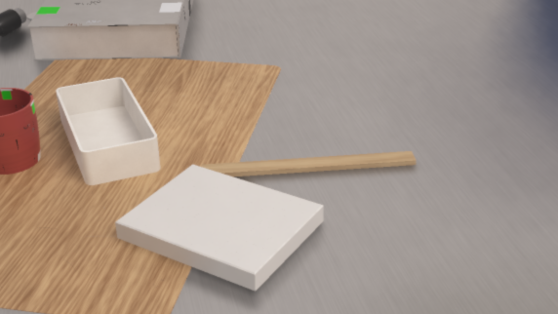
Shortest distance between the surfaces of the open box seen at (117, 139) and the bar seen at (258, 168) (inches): 1.2
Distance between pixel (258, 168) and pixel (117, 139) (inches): 4.7
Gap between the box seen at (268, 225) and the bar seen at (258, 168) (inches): 0.2
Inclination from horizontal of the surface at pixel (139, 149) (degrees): 90
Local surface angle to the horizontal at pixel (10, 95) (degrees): 90
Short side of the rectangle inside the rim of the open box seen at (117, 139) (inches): 2.0
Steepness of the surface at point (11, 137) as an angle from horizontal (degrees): 88
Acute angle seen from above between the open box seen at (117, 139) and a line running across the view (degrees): 68
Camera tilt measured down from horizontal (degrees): 30
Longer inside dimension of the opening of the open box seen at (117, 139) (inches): 4.4
